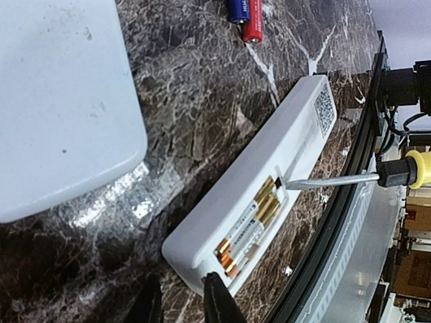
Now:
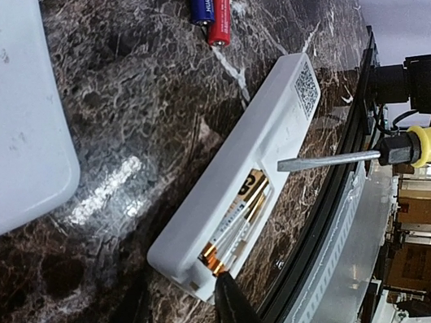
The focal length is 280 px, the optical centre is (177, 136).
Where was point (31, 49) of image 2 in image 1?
[109, 30]
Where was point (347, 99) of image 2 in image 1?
[360, 100]
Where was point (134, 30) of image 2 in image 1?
[183, 24]
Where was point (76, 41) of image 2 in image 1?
[135, 30]
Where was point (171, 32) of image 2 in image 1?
[212, 28]
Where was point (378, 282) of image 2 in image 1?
[386, 284]
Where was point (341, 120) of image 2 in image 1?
[354, 120]
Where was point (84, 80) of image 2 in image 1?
[142, 65]
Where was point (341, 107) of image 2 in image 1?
[355, 109]
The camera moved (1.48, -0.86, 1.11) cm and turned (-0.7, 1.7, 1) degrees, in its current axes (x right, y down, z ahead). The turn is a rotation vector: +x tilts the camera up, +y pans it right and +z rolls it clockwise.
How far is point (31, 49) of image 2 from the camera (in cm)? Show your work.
Same point in image 1: (109, 30)
Lens distortion: too large to triangulate
Depth by eye ≈ 6.1 cm
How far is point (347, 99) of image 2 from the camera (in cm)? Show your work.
Same point in image 1: (360, 100)
Lens distortion: too large to triangulate
Depth by eye ≈ 28.8 cm
